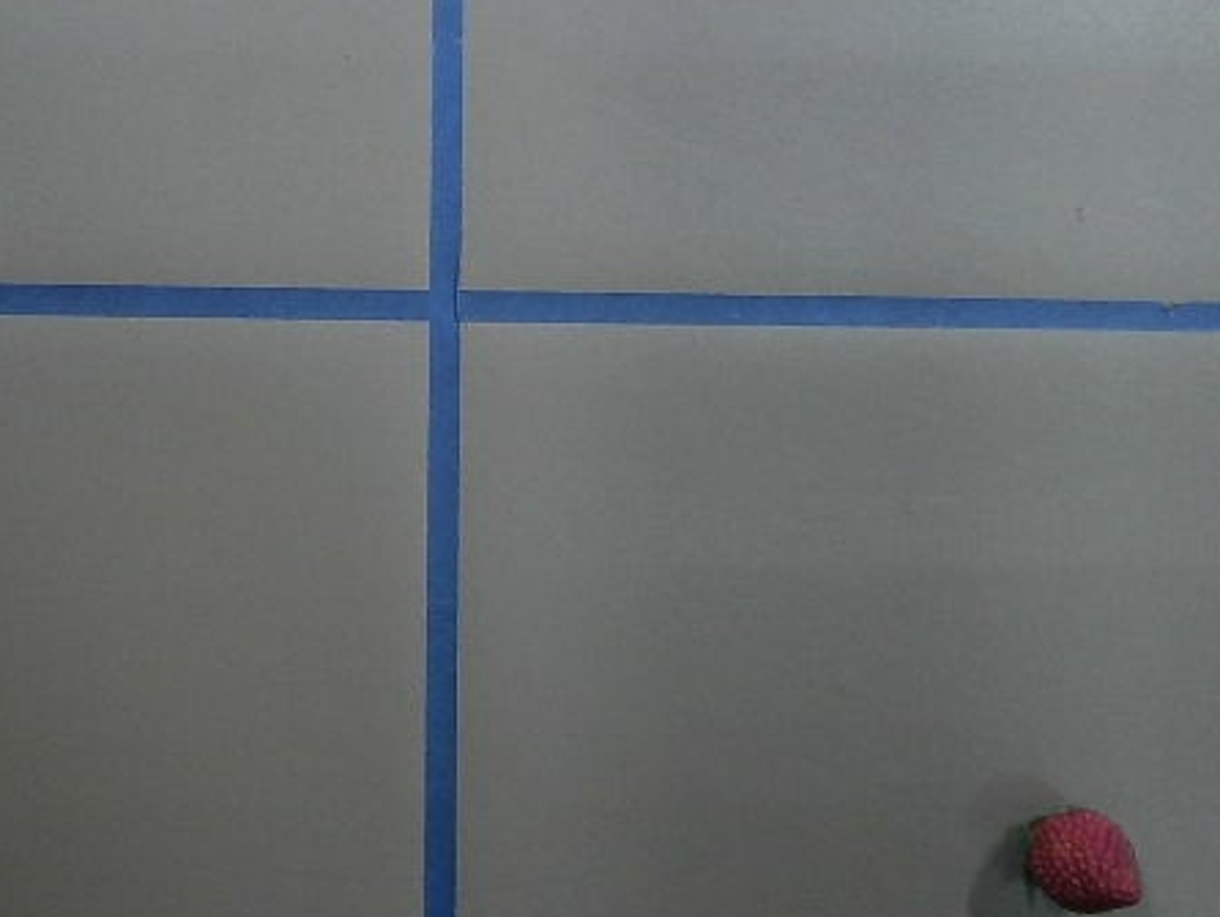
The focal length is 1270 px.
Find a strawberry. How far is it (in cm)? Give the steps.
Position in the image: (1084, 860)
Edges: (1083, 808), (1083, 912)
Apparent size = 912 - 808 = 104 px
True size ≈ 3.0 cm
Distance = focal length · true size / apparent size = 1270 · 3.0 / 104 = 36.6 cm
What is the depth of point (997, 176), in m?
0.410
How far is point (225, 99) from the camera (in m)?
0.400
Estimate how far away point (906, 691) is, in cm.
40.5
